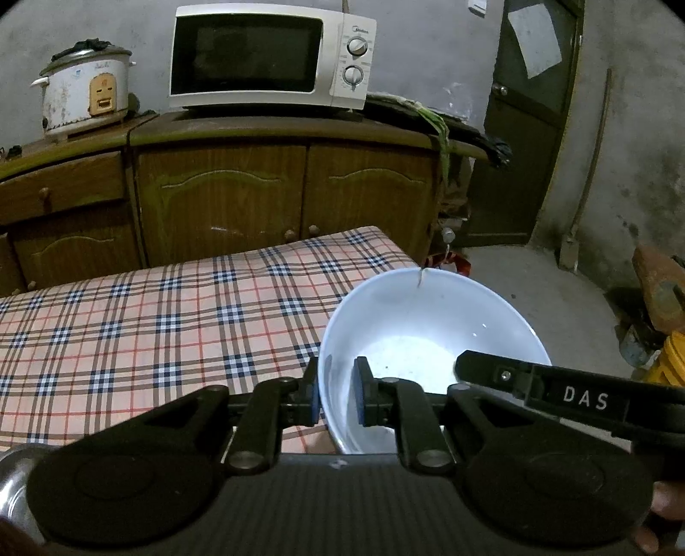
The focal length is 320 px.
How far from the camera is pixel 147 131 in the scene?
19.38 inches

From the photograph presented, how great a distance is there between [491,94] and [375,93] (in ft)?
2.718

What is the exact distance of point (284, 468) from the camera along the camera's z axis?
2.27 inches

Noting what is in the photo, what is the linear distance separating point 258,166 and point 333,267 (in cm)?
27.3

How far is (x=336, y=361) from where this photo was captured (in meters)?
0.150

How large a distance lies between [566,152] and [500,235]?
2.635 ft

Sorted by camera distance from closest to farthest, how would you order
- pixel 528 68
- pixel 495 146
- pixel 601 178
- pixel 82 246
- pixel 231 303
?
1. pixel 231 303
2. pixel 82 246
3. pixel 495 146
4. pixel 528 68
5. pixel 601 178

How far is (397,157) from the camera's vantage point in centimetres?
72.2

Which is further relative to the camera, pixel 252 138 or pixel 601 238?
pixel 601 238

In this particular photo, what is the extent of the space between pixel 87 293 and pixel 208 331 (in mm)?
274

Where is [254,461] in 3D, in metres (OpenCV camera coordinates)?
(-0.018, 0.036, 0.059)

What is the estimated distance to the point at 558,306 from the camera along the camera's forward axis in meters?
1.483

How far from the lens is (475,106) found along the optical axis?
3.867ft

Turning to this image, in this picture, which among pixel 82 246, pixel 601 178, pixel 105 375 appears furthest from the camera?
pixel 601 178

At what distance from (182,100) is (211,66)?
0.324ft

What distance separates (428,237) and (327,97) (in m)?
0.495

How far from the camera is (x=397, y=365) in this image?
18.4 centimetres

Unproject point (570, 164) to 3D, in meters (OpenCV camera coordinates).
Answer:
(1.569, -0.874, 1.641)

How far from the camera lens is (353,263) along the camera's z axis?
2.110 ft

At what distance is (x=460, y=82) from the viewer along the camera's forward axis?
1.088 meters

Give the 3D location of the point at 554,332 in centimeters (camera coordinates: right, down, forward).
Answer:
(103.7, 19.9, 129.4)

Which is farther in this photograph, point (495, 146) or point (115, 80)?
point (495, 146)
